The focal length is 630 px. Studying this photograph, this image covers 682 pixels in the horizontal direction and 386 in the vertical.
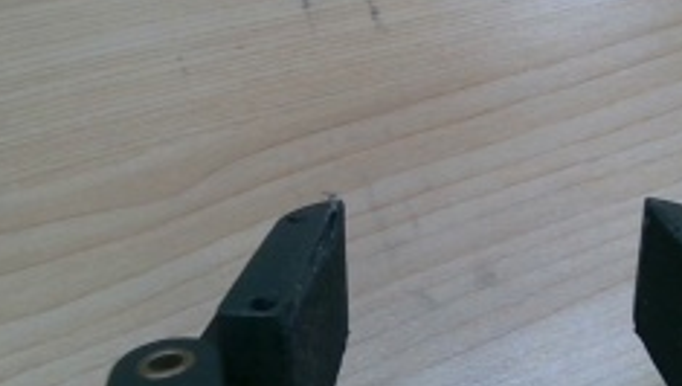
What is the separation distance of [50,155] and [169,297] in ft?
0.203

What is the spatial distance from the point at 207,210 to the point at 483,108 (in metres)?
0.085

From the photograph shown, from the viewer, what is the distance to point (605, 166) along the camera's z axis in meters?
0.171

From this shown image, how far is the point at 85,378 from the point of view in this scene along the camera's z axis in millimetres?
157

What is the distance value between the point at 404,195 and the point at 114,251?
78 mm

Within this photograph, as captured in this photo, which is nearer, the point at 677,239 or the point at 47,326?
the point at 677,239

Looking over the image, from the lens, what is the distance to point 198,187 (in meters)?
0.183

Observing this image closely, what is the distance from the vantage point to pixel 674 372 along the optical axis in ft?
0.282

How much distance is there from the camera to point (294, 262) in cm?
8.4

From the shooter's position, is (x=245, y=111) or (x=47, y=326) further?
(x=245, y=111)

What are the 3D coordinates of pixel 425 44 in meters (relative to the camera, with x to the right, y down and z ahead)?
(0.028, -0.048, 0.204)

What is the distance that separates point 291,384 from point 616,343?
0.337 feet

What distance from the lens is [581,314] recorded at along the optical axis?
5.87 inches

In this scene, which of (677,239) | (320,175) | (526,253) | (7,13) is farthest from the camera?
(7,13)

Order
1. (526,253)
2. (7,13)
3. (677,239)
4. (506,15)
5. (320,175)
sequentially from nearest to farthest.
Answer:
1. (677,239)
2. (526,253)
3. (320,175)
4. (506,15)
5. (7,13)

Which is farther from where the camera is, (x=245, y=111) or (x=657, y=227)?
(x=245, y=111)

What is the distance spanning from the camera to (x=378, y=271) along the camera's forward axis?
0.162 m

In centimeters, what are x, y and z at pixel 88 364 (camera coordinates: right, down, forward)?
(-5.9, 4.1, 15.9)

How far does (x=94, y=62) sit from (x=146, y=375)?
0.168 metres

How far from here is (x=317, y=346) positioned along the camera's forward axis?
0.084 meters

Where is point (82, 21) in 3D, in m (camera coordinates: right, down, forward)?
(-0.084, -0.057, 0.225)

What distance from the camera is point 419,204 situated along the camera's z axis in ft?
0.563

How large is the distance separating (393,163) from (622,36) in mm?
90
